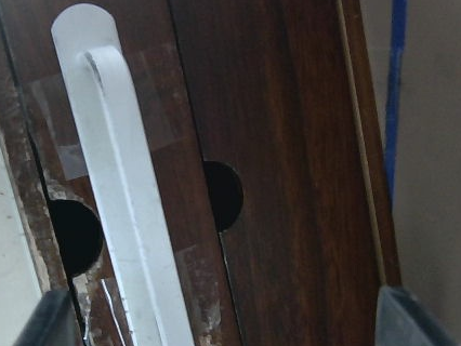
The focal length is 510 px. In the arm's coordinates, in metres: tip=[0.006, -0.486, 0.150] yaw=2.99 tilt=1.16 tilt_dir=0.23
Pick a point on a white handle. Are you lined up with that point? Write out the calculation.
White handle: pixel (97, 78)
Going straight down, the gripper lands: right of the picture
Offset right in the picture ≈ -0.093 m
Offset up in the picture ≈ 0.039 m
Picture right, in the arm's axes = (cos(yaw), sin(yaw)) = (cos(2.99), sin(2.99)) = (-0.989, 0.151)
Picture up, in the arm's axes = (-sin(yaw), cos(yaw)) = (-0.151, -0.989)
Move = offset right × picture right + offset up × picture up = -0.093 × (-0.989, 0.151) + 0.039 × (-0.151, -0.989) = (0.086, -0.053) m
New position = tip + move = (0.006, -0.486) + (0.086, -0.053) = (0.092, -0.539) m
Distance to move = √(0.086² + (-0.053)²) = 0.101 m
Lined up (within 0.02 m)? 0.101 ≥ 0.02, so no
